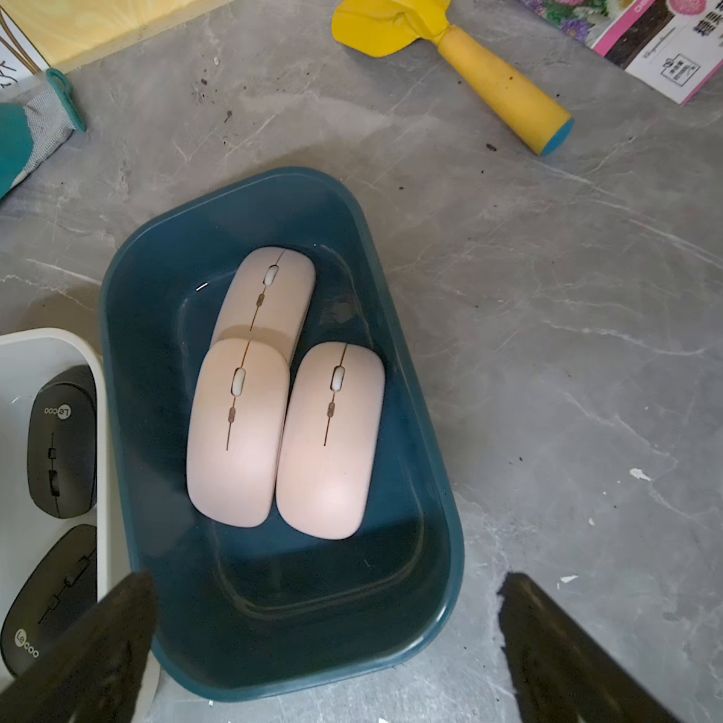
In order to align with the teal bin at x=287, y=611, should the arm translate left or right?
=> left
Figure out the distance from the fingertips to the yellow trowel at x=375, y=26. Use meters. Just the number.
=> 0.34
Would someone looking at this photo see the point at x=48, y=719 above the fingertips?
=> no
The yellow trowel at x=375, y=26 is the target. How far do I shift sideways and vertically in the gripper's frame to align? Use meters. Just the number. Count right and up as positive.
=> [0.04, 0.16]
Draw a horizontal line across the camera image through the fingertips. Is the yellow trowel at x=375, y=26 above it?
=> yes
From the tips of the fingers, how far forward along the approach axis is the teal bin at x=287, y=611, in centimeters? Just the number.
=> 9
